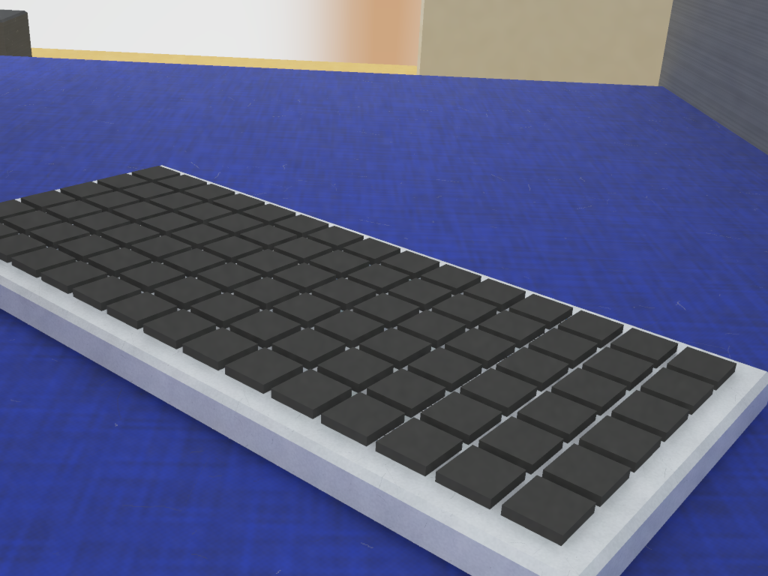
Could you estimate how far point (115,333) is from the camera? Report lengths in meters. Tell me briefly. Looks like 0.285 meters.
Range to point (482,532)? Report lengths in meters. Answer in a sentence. It's roughly 0.207 meters from the lens.
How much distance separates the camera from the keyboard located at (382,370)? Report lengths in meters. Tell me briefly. Approximately 0.267 meters.
